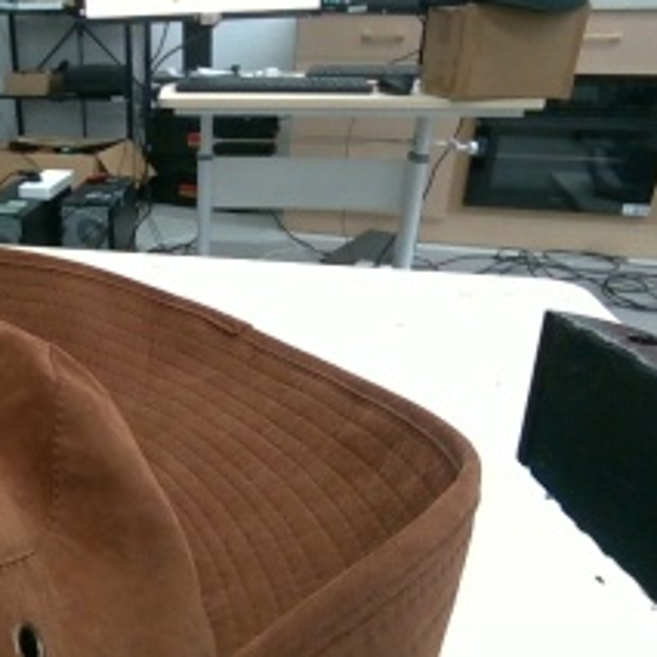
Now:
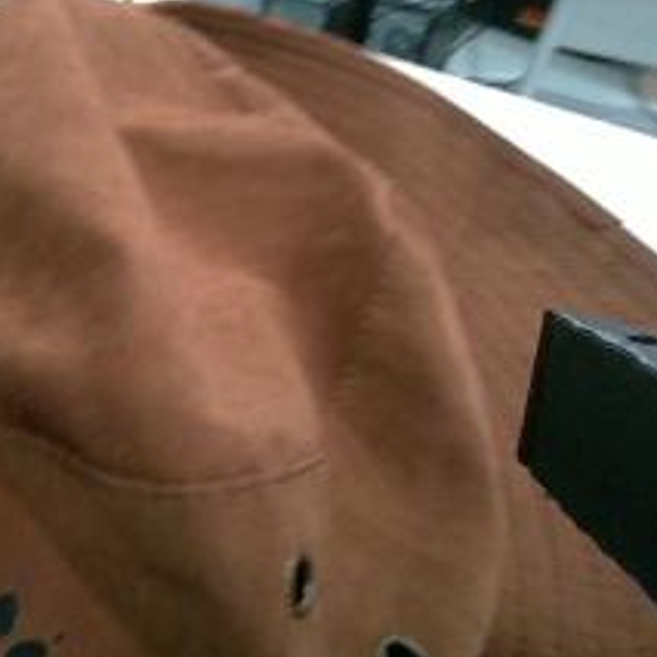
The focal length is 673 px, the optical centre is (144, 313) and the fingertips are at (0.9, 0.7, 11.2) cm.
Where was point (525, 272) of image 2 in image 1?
[199, 383]
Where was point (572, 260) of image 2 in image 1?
[228, 363]
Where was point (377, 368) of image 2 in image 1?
[76, 482]
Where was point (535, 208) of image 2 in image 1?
[192, 332]
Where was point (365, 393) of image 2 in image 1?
[74, 505]
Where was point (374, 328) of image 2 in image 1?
[64, 452]
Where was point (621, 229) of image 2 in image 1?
[252, 330]
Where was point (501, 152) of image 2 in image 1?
[155, 299]
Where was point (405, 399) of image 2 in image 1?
[101, 496]
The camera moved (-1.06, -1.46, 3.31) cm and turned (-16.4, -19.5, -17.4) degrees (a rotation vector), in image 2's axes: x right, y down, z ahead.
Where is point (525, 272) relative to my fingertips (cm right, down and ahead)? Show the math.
Same point in image 1: (199, 383)
Lens distortion: small
Without the rotation = (199, 383) rotated by (16.4, 19.5, 17.4) degrees = (449, 240)
Shift in x = 449 - 525 = -76 px
Pixels from centre = 449 - 144 = 305 px
Depth = (focal length * move right - pixels from centre * move ahead) / shift = (673 * (-1.06) - 305 * 3.31) / (-76) = (-713.38 - 1009.55) / (-76) = -1722.93 / (-76) = 22.7 cm
Right of the camera = (x - centre x) * depth / focal length = (525 - 144) * 22.7 / 673 = 12.9 cm
Down from the camera = (y - centre y) * depth / focal length = (272 - 313) * 22.7 / 673 = -1.4 cm
From the fingertips = (right, down, depth) - fingertips = (12.9, -1.4, 22.7) - (0.9, 0.7, 11.2) = (12.0, -2.1, 11.5) cm
Would the fingertips close on that exact spot? no
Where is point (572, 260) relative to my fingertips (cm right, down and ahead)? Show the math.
Same point in image 1: (228, 363)
Lens distortion: small
Without the rotation = (228, 363) rotated by (16.4, 19.5, 17.4) degrees = (491, 228)
Shift in x = 491 - 572 = -81 px
Pixels from centre = 491 - 144 = 347 px
Depth = (focal length * move right - pixels from centre * move ahead) / shift = (673 * (-1.06) - 347 * 3.31) / (-81) = (-713.38 - 1148.57) / (-81) = -1861.95 / (-81) = 23.0 cm
Right of the camera = (x - centre x) * depth / focal length = (572 - 144) * 23.0 / 673 = 14.6 cm
Down from the camera = (y - centre y) * depth / focal length = (260 - 313) * 23.0 / 673 = -1.8 cm
From the fingertips = (right, down, depth) - fingertips = (14.6, -1.8, 23.0) - (0.9, 0.7, 11.2) = (13.7, -2.5, 11.8) cm
Would the fingertips close on that exact spot? no
